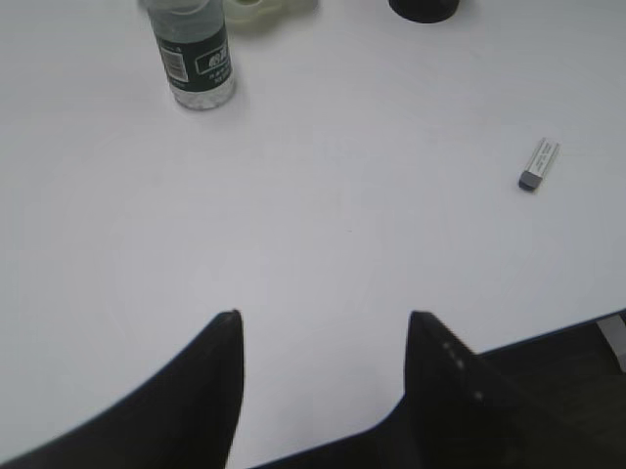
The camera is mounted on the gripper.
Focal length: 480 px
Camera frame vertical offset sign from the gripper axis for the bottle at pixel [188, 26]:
Up.
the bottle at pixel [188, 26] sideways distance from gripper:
0.098 m left.
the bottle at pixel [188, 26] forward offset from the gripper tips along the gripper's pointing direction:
0.292 m.
